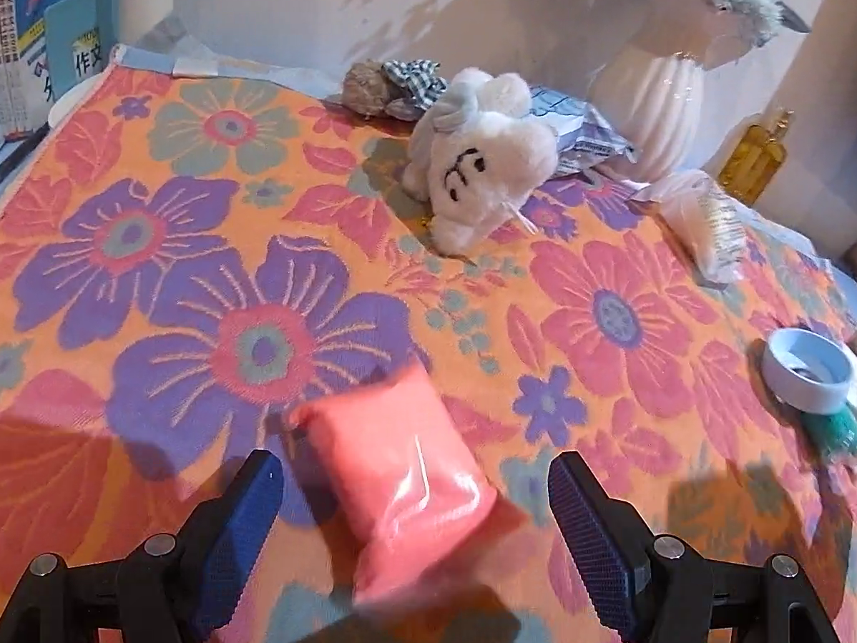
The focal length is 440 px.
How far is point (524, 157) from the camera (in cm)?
15.9
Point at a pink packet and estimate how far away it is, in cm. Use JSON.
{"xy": [403, 479], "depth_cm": 10.9}
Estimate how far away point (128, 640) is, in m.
0.045
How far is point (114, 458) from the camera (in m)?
0.112
